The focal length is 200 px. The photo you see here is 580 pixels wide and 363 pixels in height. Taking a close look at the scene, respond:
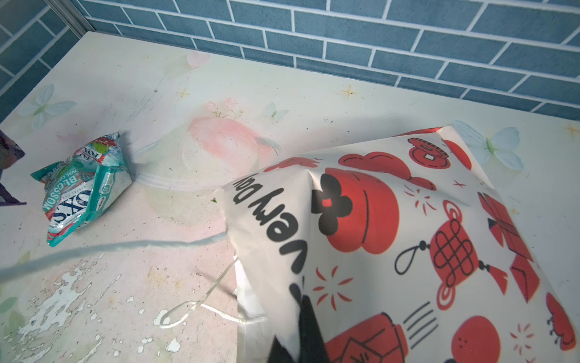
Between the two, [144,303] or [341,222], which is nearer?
[341,222]

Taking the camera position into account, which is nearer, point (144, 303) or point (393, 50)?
point (144, 303)

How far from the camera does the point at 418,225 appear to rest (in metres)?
0.134

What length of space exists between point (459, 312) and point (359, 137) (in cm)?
27.7

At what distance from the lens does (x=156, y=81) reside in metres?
0.418

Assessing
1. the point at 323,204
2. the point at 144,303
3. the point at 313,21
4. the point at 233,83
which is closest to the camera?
the point at 323,204

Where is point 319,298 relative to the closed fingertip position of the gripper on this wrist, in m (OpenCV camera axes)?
(0.014, 0.002, 0.012)

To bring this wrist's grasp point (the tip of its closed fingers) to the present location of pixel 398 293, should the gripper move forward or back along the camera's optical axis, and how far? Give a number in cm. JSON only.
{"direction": "forward", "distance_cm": 2.7}

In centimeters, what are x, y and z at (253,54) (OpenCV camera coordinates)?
(-9.3, -28.2, 45.4)

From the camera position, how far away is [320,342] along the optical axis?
67 millimetres

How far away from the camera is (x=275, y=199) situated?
10.5 centimetres

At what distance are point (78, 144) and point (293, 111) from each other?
0.392 meters

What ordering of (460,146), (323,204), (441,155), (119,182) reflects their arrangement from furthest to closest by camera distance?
(119,182)
(460,146)
(441,155)
(323,204)

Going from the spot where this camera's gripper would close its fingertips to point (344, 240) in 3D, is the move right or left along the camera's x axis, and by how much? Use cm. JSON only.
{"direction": "right", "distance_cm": 3.0}

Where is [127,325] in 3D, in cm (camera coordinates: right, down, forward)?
(-21.6, 16.3, 26.1)

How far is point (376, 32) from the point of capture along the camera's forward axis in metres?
0.350

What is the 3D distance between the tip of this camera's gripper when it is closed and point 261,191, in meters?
0.056

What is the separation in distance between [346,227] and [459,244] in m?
0.084

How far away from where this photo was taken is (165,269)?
0.285 m

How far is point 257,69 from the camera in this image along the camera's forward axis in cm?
42.3

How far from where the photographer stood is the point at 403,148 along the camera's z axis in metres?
0.191

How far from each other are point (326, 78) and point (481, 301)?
1.292ft

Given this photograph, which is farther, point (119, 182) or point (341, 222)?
point (119, 182)

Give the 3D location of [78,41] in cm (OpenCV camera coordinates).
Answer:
(-50.1, -32.1, 47.2)

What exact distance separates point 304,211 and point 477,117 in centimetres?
43.4

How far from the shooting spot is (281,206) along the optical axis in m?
0.102

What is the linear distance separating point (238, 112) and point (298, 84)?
5.11 inches
